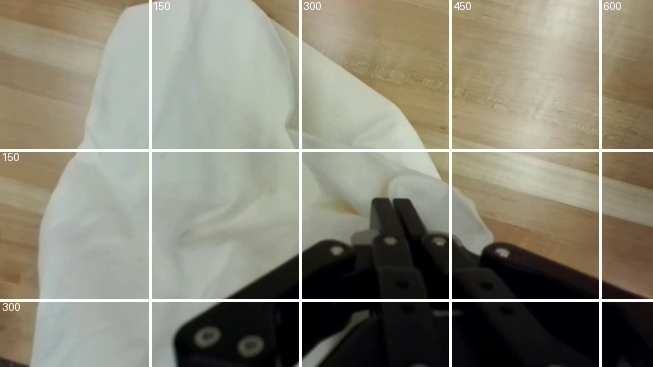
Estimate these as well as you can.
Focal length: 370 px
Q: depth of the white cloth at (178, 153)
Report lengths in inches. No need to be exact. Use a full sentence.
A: From the look of it, the white cloth at (178, 153) is 11 in from the camera.
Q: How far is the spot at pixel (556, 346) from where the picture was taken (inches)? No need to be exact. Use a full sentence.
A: The estimated depth of the spot at pixel (556, 346) from the camera is 3 in.
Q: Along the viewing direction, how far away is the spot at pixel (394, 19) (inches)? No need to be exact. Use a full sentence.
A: From the look of it, the spot at pixel (394, 19) is 10 in from the camera.
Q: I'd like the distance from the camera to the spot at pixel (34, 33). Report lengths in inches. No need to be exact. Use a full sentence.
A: The spot at pixel (34, 33) has a depth from the camera of 11 in.
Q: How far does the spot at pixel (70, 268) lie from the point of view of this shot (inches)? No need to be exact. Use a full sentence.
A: Seen from the camera, the spot at pixel (70, 268) lies at a depth of 12 in.
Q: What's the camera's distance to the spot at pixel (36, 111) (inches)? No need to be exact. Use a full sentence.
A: From where the picture was taken, the spot at pixel (36, 111) is about 12 in away.
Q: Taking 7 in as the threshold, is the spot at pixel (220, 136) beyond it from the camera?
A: Yes.
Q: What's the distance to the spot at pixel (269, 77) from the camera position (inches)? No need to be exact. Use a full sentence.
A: From where the picture was taken, the spot at pixel (269, 77) is about 10 in away.
